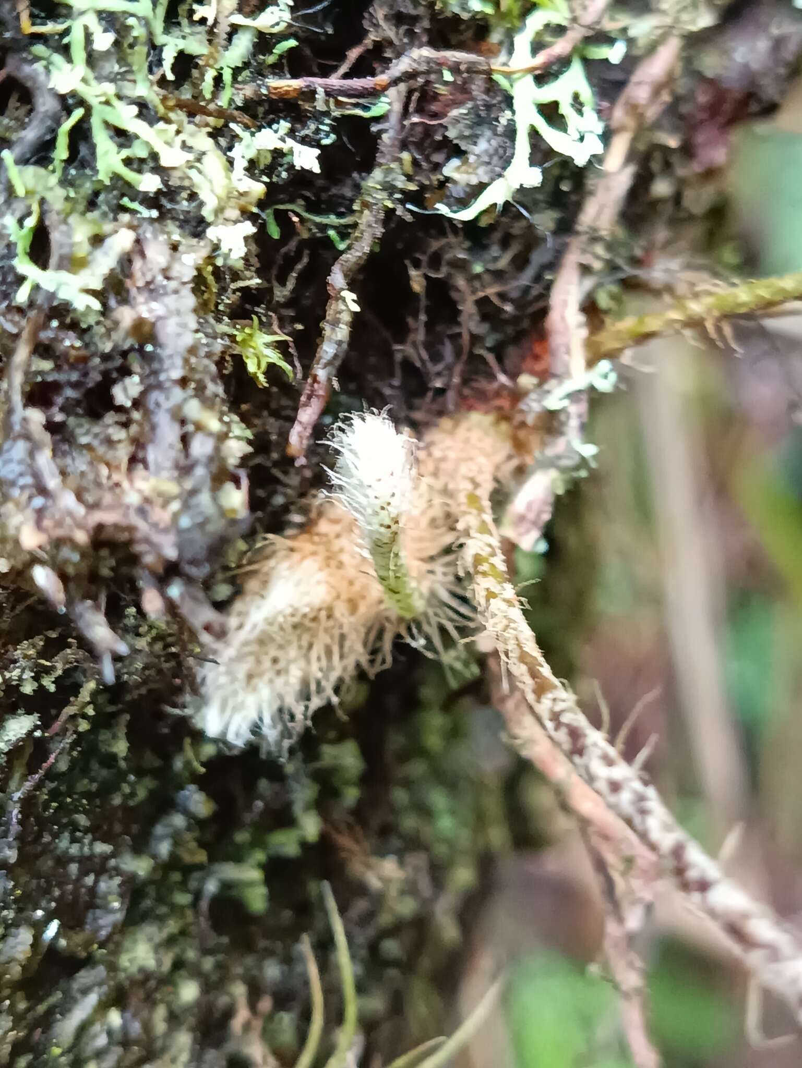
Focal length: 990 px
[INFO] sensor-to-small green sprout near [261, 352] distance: 0.093 m
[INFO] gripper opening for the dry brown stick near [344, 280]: 0.002 m
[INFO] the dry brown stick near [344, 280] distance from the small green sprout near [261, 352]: 0.010 m
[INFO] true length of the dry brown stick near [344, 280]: 0.035 m
